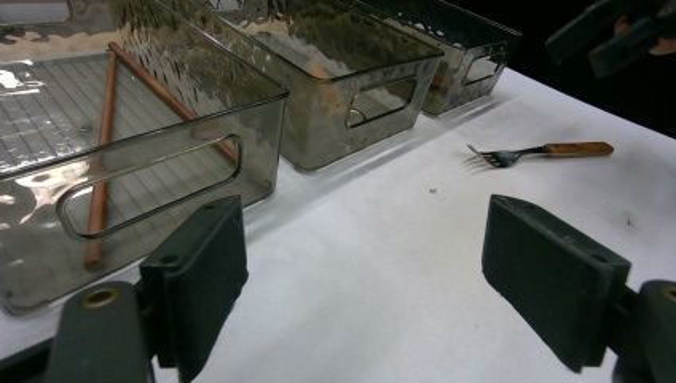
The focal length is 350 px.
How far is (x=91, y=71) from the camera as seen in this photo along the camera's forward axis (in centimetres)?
31.3

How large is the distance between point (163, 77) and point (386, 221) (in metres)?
0.228

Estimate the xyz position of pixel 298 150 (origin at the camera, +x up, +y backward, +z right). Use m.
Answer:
(0.030, -0.254, -0.028)

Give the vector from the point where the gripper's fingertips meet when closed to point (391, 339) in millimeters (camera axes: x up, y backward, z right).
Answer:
(-69, -66, 18)

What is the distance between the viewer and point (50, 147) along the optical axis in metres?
0.232

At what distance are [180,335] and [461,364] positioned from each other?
157 millimetres

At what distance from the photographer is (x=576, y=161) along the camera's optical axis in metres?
0.364

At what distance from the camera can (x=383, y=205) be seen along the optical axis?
256 mm

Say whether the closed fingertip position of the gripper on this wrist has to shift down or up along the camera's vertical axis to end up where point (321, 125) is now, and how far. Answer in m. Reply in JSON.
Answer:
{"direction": "up", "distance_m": 0.053}

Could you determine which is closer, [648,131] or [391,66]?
[391,66]

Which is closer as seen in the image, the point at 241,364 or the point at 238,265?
the point at 238,265

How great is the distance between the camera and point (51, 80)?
291 mm

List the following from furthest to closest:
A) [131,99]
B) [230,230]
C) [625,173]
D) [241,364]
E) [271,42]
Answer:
[271,42]
[625,173]
[131,99]
[241,364]
[230,230]

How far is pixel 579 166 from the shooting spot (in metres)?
0.357

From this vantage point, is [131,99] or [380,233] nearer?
[380,233]

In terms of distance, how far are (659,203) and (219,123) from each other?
0.408 metres

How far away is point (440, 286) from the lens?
0.210 metres

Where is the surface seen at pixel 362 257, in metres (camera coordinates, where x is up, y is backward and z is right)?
(-0.041, -0.216, 0.015)

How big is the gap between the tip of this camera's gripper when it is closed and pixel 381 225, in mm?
129

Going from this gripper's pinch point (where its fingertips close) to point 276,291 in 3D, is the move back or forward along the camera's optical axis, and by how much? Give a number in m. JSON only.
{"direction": "forward", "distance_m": 0.074}

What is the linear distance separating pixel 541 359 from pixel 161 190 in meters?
0.244

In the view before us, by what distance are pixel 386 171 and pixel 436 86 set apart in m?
0.130

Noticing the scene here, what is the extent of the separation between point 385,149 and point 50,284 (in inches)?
9.70

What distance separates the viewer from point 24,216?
127mm

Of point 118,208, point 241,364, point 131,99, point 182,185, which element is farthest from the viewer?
point 131,99

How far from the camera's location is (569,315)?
0.072 meters

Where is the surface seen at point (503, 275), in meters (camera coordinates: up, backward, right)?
(-0.022, -0.092, 0.044)
